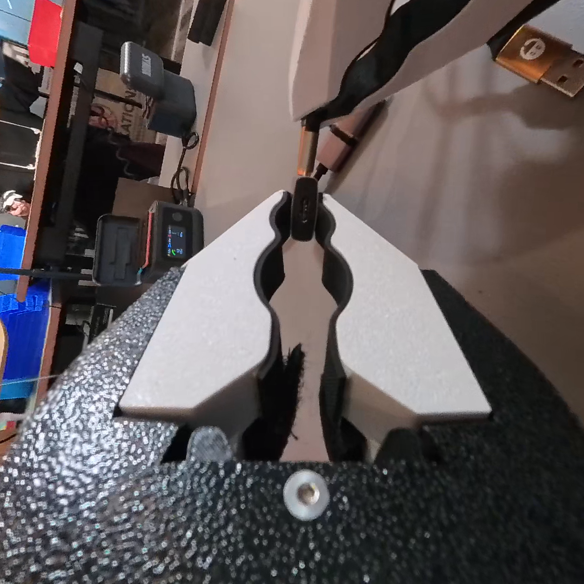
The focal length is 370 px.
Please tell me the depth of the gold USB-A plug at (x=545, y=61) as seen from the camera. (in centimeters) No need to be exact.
11
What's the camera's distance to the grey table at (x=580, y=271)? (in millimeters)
116
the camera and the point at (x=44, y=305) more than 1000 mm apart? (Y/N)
Y
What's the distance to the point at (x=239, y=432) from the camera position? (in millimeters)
80
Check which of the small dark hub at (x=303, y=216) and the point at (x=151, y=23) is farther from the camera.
point at (x=151, y=23)
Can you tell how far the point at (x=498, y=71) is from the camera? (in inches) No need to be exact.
5
